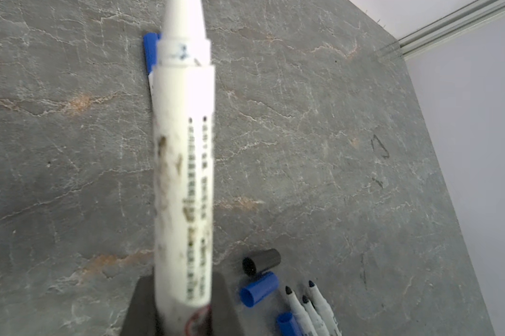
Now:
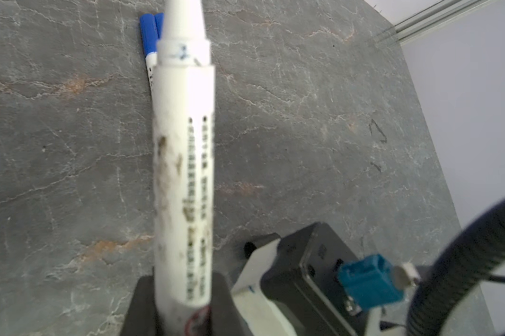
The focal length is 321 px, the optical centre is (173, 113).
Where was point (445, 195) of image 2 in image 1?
[449, 212]
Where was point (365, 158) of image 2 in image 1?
[366, 174]
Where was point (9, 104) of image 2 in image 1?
[17, 121]
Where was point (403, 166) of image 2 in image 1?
[406, 181]
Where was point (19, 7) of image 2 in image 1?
[28, 27]
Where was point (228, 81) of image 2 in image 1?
[229, 97]
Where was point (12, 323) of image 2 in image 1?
[15, 333]
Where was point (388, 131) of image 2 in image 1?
[390, 146]
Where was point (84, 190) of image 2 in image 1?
[86, 204]
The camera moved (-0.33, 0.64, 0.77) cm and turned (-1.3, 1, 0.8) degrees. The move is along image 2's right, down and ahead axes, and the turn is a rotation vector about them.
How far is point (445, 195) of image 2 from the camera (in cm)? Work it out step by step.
In image 1: (449, 212)
Lens distortion: small, but non-square pixels can throw off triangulation
Depth by eye ~ 55.2 cm
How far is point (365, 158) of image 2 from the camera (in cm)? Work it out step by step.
In image 1: (366, 174)
Lens distortion: small
Corrected for the turn = (366, 174) rotated by (1.3, -1, -0.8) degrees = (358, 163)
Parallax in x = 358 - 365 = -7 px, too small to triangulate
Depth by eye ~ 42.4 cm
